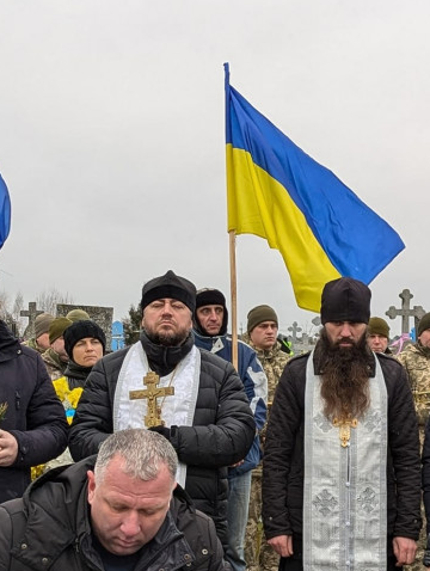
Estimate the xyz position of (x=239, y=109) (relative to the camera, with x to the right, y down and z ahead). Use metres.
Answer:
(0.16, -1.10, 6.99)

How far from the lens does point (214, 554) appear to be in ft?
11.2

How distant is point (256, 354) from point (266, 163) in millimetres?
1847

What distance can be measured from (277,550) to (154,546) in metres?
2.13

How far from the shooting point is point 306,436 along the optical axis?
542cm

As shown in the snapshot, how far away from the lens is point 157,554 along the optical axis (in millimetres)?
3282

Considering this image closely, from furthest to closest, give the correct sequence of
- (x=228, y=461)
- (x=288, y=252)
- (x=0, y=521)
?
(x=288, y=252) → (x=228, y=461) → (x=0, y=521)

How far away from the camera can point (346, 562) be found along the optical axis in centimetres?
529

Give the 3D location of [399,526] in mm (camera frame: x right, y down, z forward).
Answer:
(909, 1182, 5249)

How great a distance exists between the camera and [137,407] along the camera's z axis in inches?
206

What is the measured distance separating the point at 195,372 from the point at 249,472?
211 centimetres

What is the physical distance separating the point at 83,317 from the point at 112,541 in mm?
5478

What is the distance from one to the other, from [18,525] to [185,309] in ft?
7.16

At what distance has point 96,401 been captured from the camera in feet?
17.5

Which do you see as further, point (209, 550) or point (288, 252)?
point (288, 252)

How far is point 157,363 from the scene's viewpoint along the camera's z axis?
17.5ft

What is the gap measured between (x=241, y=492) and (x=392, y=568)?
1.98 metres

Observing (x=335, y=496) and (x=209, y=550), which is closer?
(x=209, y=550)

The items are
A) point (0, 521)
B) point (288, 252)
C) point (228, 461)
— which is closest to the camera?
point (0, 521)

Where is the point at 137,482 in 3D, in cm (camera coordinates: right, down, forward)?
(-23, 58, 316)

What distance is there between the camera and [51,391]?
5.20m

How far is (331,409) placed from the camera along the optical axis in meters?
5.37

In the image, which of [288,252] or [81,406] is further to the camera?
[288,252]
